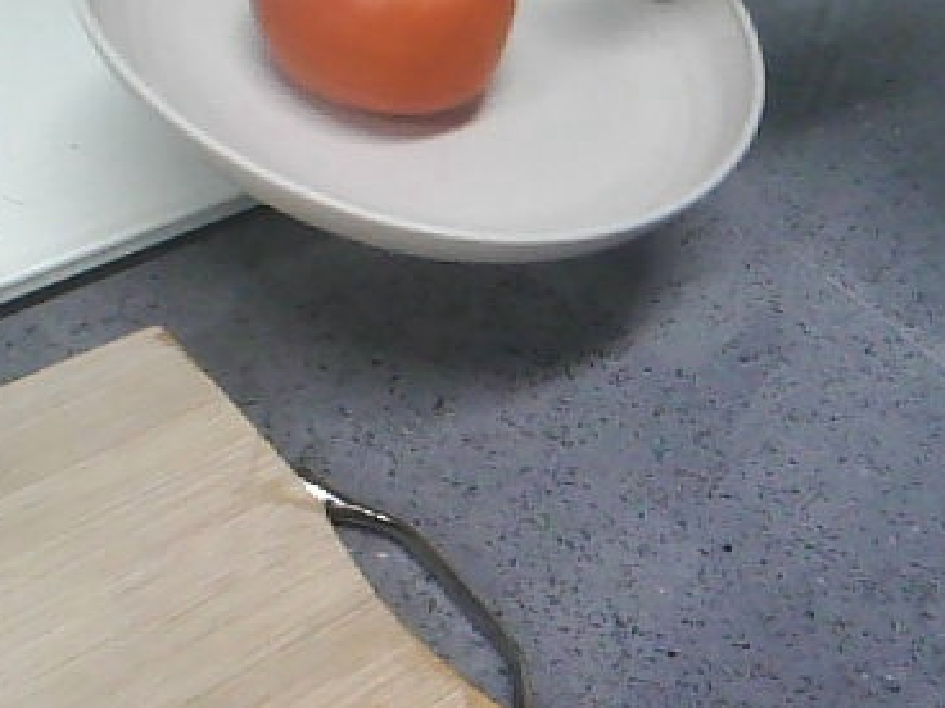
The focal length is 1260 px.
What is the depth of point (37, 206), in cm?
40.7
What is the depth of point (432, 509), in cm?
36.8
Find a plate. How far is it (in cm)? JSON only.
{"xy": [617, 111], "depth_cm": 38.7}
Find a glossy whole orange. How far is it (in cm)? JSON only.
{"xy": [373, 42], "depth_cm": 33.4}
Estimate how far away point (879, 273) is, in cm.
46.6
